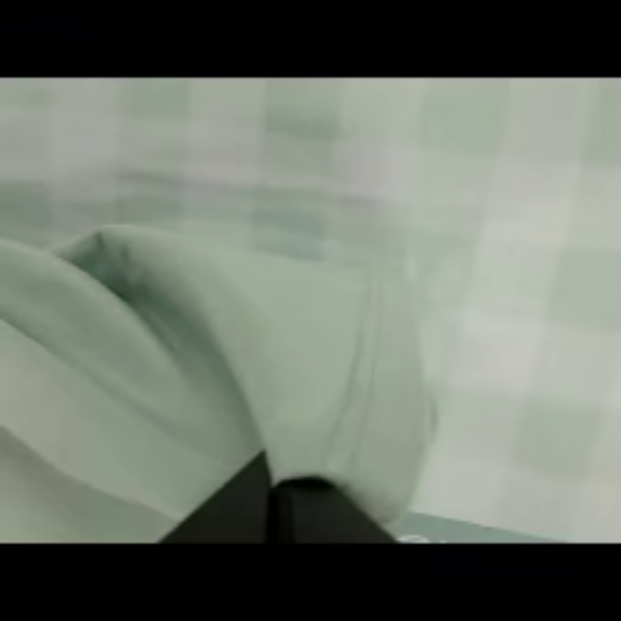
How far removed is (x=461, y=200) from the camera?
0.328m

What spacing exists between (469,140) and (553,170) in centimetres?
4.4

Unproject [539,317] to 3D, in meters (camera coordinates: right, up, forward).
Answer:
(0.142, 0.015, 0.335)

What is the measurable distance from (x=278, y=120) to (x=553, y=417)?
0.217 metres

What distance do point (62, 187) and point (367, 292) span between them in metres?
0.184

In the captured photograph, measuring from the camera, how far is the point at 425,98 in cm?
32.0

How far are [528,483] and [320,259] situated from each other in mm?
171

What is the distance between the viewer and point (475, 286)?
13.26 inches

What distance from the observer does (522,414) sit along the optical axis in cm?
34.7

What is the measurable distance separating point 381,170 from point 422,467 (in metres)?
0.166

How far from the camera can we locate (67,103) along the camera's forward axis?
1.160 feet

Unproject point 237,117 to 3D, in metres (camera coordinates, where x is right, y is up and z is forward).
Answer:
(-0.017, 0.122, 0.339)

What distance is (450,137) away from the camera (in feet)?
1.058

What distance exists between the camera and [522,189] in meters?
0.322

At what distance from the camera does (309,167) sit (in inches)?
13.30

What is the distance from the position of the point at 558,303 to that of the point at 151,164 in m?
0.231

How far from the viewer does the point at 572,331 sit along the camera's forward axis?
334 mm

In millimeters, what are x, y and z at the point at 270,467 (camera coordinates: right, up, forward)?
(0, -34, 179)
